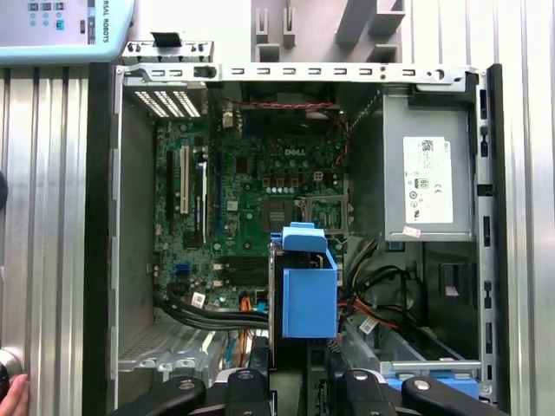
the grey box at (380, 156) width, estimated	122 mm.
